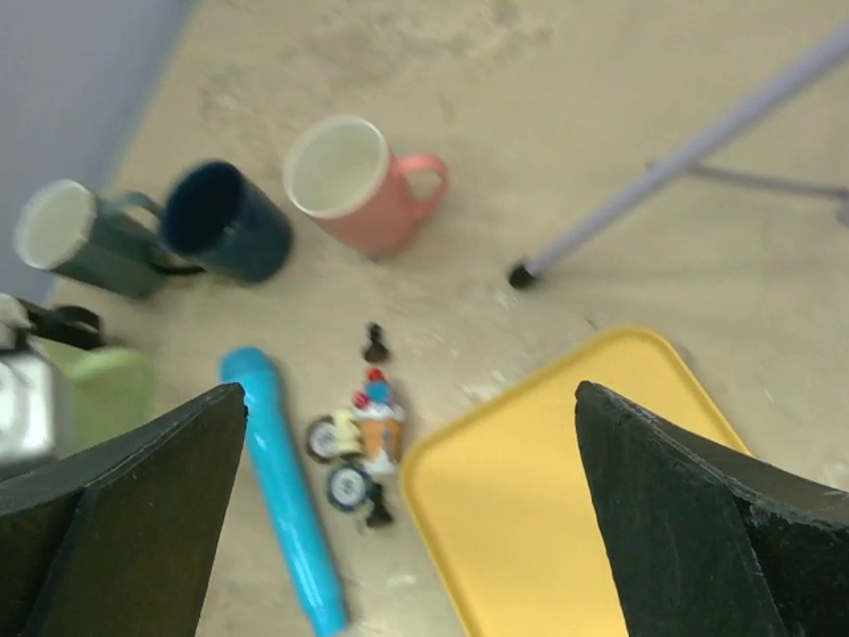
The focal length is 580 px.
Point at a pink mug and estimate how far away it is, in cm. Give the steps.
Pixel: (344, 171)
Endpoints: (292, 149), (426, 218)
Size in the image = √((426 − 292)² + (218 − 149)²) = 151 px
Actual size ≈ 12.0 cm
Depth = focal length × actual size / size in the image = 580 × 12.0 / 151 = 46.1 cm
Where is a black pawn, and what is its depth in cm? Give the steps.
Pixel: (378, 518)
Endpoints: (380, 485), (380, 527)
Size in the image = 527 − 485 = 42 px
Actual size ≈ 3.2 cm
Depth = focal length × actual size / size in the image = 580 × 3.2 / 42 = 44.2 cm
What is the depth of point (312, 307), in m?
0.518
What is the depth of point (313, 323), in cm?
51.3
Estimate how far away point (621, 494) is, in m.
0.116
